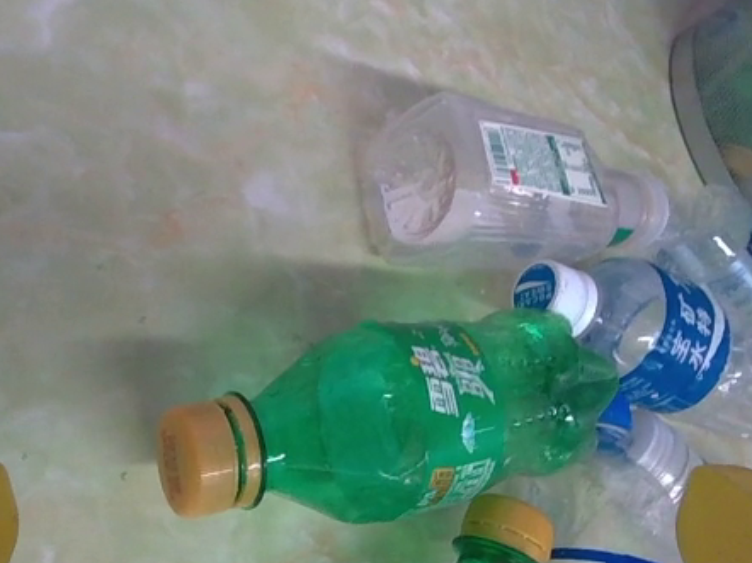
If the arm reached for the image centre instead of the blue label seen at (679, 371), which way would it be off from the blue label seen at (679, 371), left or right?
left
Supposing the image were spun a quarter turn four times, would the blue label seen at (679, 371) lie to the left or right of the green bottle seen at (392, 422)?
right
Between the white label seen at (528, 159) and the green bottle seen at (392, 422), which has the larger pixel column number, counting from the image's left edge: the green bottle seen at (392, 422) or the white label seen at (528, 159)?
the white label
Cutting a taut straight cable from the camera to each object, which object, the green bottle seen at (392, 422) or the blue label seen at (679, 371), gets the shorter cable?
the green bottle
